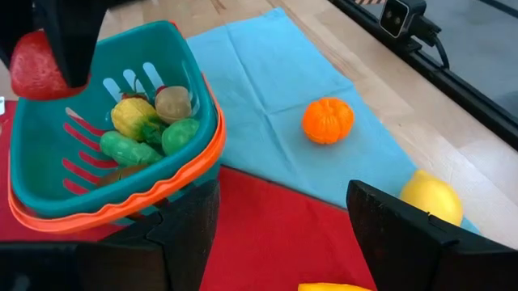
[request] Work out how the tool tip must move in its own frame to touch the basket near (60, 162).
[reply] left 19.9 cm, then down 4.0 cm, then forward 12.6 cm
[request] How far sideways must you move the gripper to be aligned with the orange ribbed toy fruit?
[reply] right 5.5 cm
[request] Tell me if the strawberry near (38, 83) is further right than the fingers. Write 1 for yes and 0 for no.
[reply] 0
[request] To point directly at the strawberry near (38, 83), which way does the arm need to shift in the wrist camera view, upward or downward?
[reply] up
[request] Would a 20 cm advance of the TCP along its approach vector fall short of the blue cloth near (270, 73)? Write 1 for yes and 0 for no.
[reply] 1
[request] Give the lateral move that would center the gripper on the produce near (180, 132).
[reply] left 9.1 cm
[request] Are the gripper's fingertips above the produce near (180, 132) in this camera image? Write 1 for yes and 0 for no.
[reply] 0
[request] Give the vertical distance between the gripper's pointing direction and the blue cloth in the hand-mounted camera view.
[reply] up 2.9 cm
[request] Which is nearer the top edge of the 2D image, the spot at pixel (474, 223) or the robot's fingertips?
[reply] the robot's fingertips
